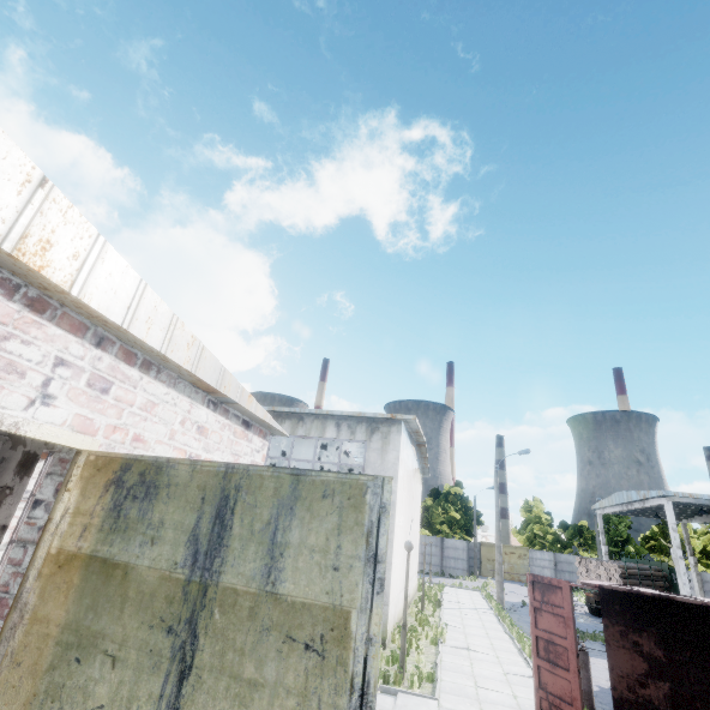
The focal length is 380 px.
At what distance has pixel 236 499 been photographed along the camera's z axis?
272 cm

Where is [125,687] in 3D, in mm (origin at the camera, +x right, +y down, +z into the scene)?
(-1418, 2055, 2407)

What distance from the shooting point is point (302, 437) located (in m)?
17.1

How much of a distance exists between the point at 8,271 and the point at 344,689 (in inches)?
136

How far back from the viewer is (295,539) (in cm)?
249

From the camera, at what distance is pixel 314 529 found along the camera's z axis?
97.5 inches

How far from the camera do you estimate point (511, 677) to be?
12213mm

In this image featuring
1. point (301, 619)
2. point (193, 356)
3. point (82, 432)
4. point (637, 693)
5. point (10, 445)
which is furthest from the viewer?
point (637, 693)

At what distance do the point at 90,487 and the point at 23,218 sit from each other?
2071 mm

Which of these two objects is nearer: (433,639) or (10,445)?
(10,445)

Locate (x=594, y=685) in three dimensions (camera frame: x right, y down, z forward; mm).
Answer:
(7656, 10594, 12456)

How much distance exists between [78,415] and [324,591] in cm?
257

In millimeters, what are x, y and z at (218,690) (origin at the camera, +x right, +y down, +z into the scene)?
(-787, 1939, 2253)

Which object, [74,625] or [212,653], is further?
[74,625]

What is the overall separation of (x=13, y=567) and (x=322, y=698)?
268 centimetres

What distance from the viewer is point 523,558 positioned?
48335mm

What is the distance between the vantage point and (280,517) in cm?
258

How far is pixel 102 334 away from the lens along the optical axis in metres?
3.51

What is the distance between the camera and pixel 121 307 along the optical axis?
341cm

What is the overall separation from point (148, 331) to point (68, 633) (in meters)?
2.38

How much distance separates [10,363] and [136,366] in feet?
3.78

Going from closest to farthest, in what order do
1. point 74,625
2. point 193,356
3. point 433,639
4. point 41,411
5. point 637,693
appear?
point 74,625 < point 41,411 < point 193,356 < point 637,693 < point 433,639

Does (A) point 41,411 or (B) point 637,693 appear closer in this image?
(A) point 41,411
